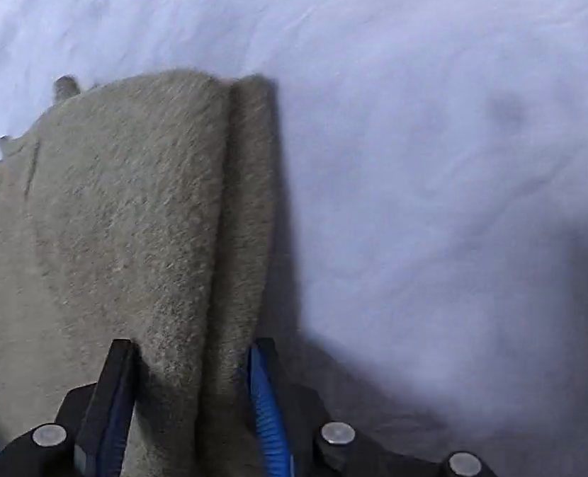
As seen in the photo, which lies farther from the camera: the spot at column 506, row 269 or the spot at column 327, row 108?
Answer: spot at column 327, row 108
As seen in the photo, which lies farther from the camera: the spot at column 445, row 86 or the sweater at column 115, row 242?
Answer: sweater at column 115, row 242
How far is the spot at column 175, row 158 from me, looking through this camera, in centimeters? Digits only.
Answer: 11.7
Please report the distance between the lens and the spot at column 351, row 158. (in centimeters) Digits only.
Answer: 11.7
So how far away from us is the spot at column 374, row 292 in this picture, in centimeters? Digits only.
Answer: 11.4
what is distance of the spot at column 198, row 475 to the camera
(in centimeters) Digits only.
Answer: 11.6
